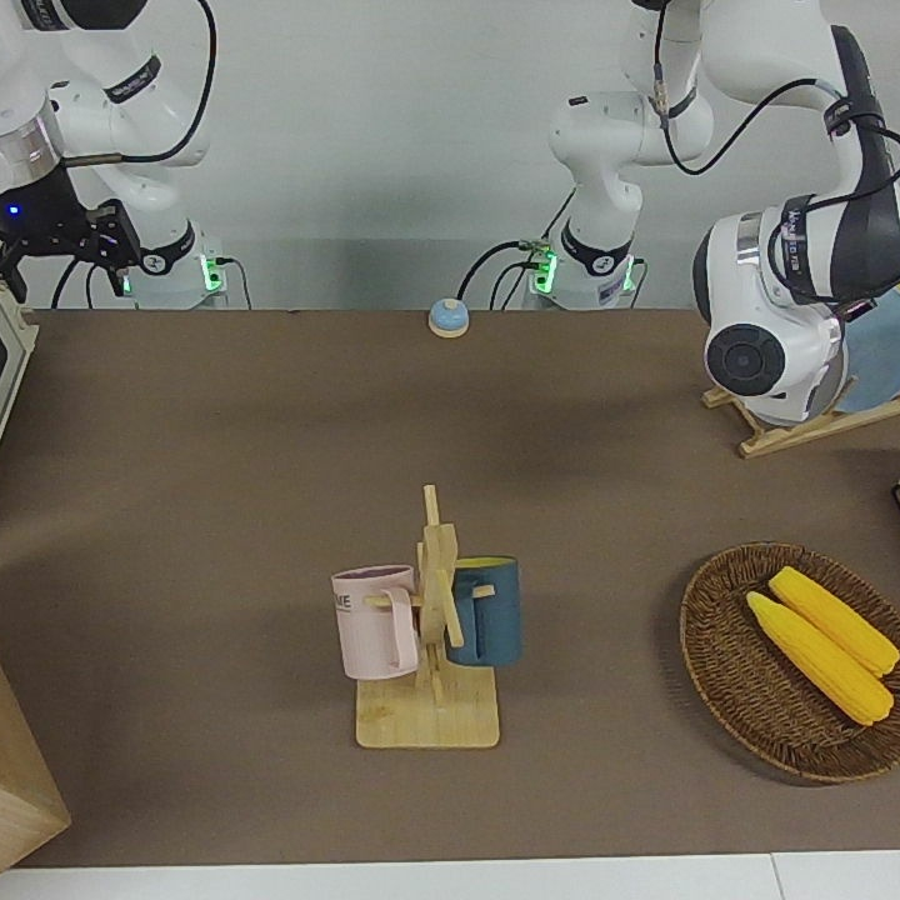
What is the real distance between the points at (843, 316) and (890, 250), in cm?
21.7
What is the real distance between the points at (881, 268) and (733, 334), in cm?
12.7
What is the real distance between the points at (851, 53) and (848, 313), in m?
0.285
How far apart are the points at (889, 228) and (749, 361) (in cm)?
15.2
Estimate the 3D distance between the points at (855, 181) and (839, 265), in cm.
7.6
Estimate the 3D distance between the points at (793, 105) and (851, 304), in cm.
24.1
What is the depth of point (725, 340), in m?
0.714
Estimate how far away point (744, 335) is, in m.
0.702
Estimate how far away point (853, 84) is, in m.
0.687
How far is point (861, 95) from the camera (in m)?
0.681
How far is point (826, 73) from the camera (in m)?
0.700
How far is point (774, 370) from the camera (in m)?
0.699
